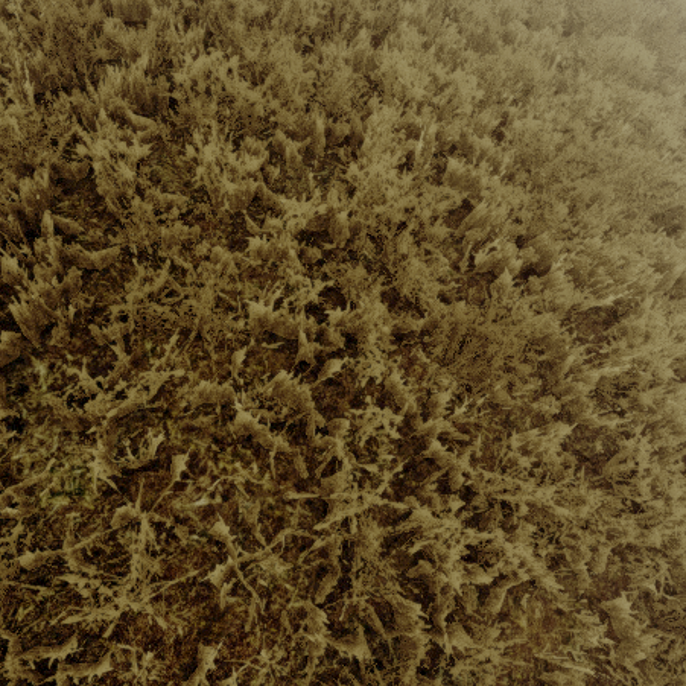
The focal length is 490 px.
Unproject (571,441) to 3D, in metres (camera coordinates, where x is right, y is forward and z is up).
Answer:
(1.69, 3.66, -0.71)

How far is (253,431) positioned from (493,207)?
99.0 inches

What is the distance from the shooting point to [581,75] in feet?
15.4

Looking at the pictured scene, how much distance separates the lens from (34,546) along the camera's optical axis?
105 inches

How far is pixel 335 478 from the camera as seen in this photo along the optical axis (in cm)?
290

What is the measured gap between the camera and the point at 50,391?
9.61ft

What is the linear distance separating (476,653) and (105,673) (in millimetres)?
1909

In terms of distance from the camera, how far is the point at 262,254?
139 inches

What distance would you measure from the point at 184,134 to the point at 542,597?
410 centimetres

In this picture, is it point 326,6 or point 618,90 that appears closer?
point 326,6

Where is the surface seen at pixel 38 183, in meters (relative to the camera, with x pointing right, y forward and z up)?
(-1.93, 3.04, 1.02)

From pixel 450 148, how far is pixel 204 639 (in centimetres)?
424

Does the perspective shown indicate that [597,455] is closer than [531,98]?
Yes

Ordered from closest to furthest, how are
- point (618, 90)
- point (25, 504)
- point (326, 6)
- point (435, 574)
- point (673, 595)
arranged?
point (25, 504) → point (435, 574) → point (673, 595) → point (326, 6) → point (618, 90)

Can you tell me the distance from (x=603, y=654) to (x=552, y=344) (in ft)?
6.49

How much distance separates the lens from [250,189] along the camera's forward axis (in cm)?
351

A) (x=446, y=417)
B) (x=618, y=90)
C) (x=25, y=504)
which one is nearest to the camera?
(x=25, y=504)

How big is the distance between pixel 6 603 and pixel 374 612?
1.86m

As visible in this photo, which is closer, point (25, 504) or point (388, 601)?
point (25, 504)

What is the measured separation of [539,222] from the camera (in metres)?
3.96

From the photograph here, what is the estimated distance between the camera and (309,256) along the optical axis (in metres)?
3.54

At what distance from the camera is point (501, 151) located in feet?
14.2

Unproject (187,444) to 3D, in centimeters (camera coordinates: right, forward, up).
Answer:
(-91, 301, -59)
